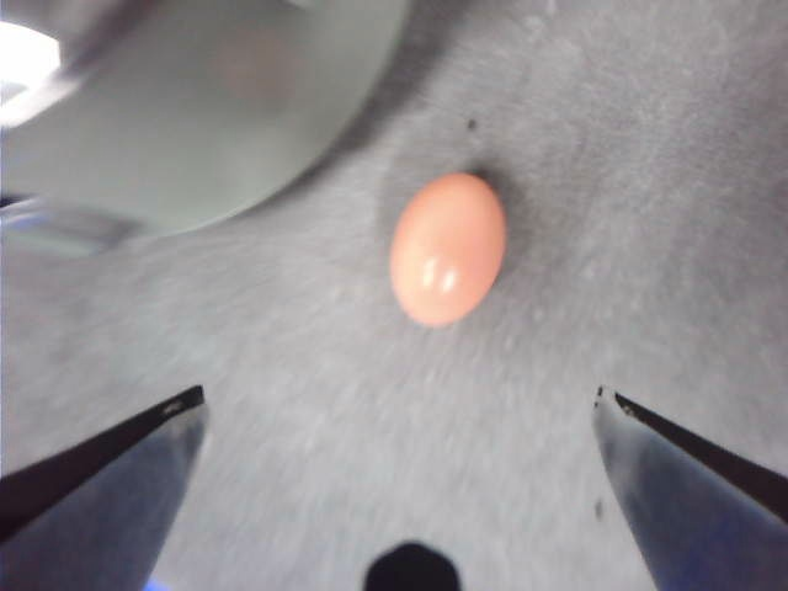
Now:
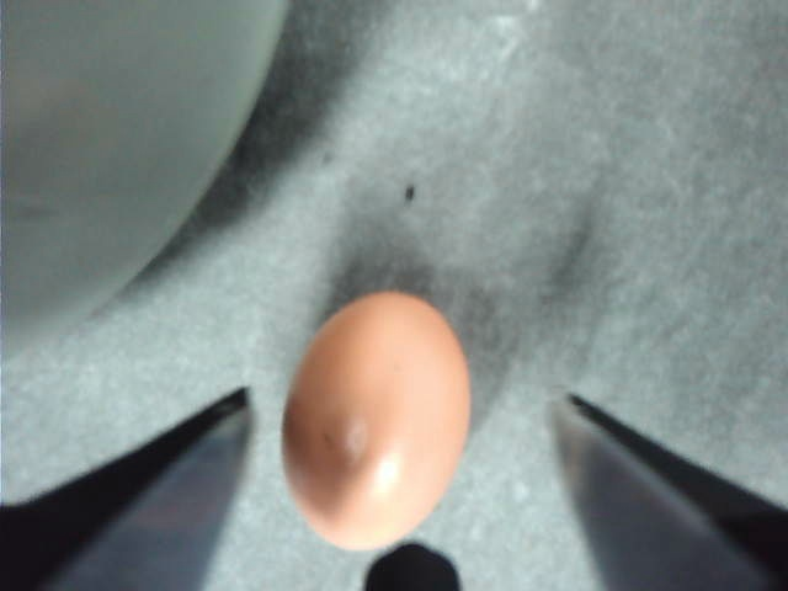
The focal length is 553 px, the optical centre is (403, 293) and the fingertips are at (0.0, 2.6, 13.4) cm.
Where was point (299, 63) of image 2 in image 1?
[407, 49]
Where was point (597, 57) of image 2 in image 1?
[590, 38]
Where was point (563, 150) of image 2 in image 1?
[568, 95]
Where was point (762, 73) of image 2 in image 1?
[694, 44]
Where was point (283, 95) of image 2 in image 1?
[397, 68]
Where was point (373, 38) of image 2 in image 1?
[451, 32]
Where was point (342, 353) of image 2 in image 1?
[427, 219]
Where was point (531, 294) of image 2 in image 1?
[547, 185]
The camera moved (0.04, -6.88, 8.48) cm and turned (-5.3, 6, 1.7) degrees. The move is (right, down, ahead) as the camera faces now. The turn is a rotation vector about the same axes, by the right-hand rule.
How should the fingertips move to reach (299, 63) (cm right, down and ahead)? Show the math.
Same point in image 1: (407, 49)
Lens distortion: small
Corrected for the turn = (407, 49) rotated by (5.3, -6, -1.7) degrees = (339, -16)
Shift in y = -16 - 63 = -79 px
Pixels from centre = -16 - 293 = -309 px
Depth = (focal length * move down - pixels from centre * move ahead) / shift = (553 * (-6.88) - (-309) * 8.48) / (-79) = (-3804.64 - (-2620.32)) / (-79) = -1184.32 / (-79) = 15.0 cm
Right of the camera = (x - centre x) * depth / focal length = (299 - 403) * 15.0 / 553 = -2.8 cm
Down from the camera = (y - centre y) * depth / focal length = (63 - 293) * 15.0 / 553 = -6.2 cm
From the fingertips = (right, down, depth) - fingertips = (-2.8, -6.2, 15.0) - (0.0, 2.6, 13.4) = (-2.8, -8.8, 1.6) cm
Would closing now pinch that exact spot? no
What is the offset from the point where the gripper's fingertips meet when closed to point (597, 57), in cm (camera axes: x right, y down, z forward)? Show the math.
Same point in image 1: (590, 38)
Lens distortion: small
Corrected for the turn = (590, 38) rotated by (5.3, -6, -1.7) degrees = (526, -23)
Shift in y = -23 - 57 = -80 px
Pixels from centre = -23 - 293 = -316 px
Depth = (focal length * move down - pixels from centre * move ahead) / shift = (553 * (-6.88) - (-316) * 8.48) / (-80) = (-3804.64 - (-2679.68)) / (-80) = -1124.96 / (-80) = 14.1 cm
Right of the camera = (x - centre x) * depth / focal length = (597 - 403) * 14.1 / 553 = 4.9 cm
Down from the camera = (y - centre y) * depth / focal length = (57 - 293) * 14.1 / 553 = -6.0 cm
From the fingertips = (right, down, depth) - fingertips = (4.9, -6.0, 14.1) - (0.0, 2.6, 13.4) = (4.9, -8.6, 0.7) cm
Would closing now pinch that exact spot? no
